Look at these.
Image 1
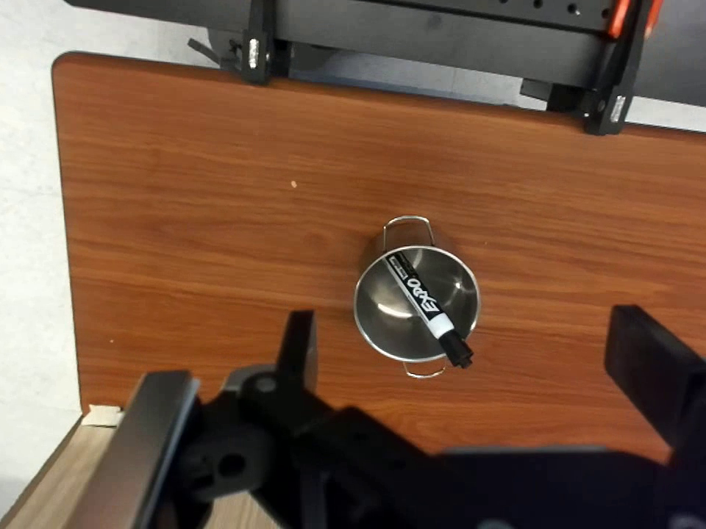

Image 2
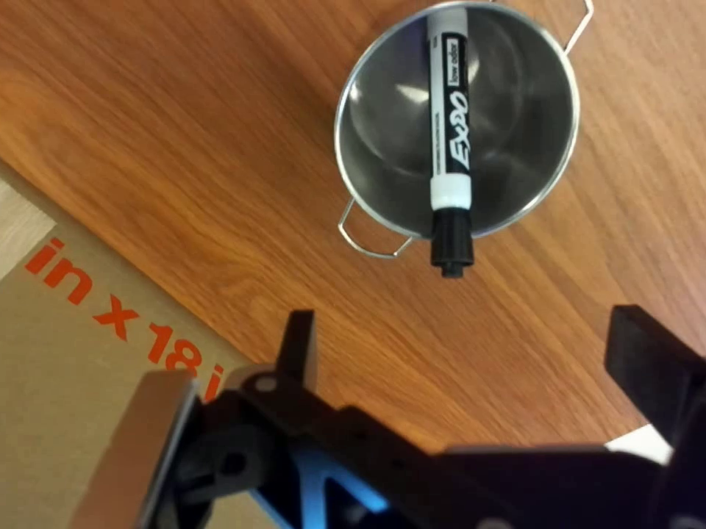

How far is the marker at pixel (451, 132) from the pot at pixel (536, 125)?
Best guess: 4.8 centimeters.
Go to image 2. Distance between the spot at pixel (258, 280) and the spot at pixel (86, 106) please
13.2 centimeters or so.
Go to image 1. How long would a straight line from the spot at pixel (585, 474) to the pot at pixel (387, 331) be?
Best guess: 36.1 centimeters.
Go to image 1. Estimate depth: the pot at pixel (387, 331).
44.7 centimeters or so.
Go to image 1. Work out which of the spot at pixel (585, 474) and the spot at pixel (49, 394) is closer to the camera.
The spot at pixel (585, 474), it seems.
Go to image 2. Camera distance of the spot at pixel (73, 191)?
About 30.7 centimeters.
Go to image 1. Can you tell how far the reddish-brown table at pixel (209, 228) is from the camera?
The depth is 46.5 centimeters.
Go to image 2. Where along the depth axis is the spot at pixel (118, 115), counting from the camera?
28.3 centimeters, roughly.
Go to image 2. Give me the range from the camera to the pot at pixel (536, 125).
About 24.5 centimeters.
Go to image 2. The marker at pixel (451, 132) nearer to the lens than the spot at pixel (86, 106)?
yes
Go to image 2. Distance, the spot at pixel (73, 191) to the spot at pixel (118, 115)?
About 5.6 centimeters, straight-line.
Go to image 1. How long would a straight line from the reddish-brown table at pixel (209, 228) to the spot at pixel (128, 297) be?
That's roughly 10.7 centimeters.
